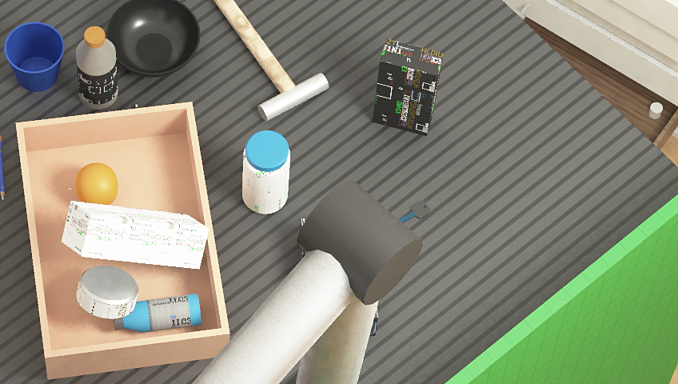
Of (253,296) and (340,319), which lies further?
(253,296)

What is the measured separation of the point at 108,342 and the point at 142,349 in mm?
85

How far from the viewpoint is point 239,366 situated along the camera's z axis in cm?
292.2

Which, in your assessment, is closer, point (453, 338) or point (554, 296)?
point (554, 296)

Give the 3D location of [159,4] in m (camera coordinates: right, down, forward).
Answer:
(-0.274, -0.286, 3.826)

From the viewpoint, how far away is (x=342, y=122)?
378.0 cm

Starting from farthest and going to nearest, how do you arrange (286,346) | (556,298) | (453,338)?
(453,338) > (556,298) > (286,346)

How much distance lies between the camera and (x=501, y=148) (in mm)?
3772

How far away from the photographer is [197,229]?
11.742ft

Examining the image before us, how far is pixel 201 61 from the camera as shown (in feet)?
12.527

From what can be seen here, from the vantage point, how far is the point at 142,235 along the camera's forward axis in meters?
3.537

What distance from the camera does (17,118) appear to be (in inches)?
147.85

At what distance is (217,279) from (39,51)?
496 millimetres

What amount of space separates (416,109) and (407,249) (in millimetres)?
811

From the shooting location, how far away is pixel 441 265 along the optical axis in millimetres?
3674

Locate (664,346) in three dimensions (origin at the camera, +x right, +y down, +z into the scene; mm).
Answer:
(523, 249, 4036)

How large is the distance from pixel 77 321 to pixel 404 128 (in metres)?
0.577
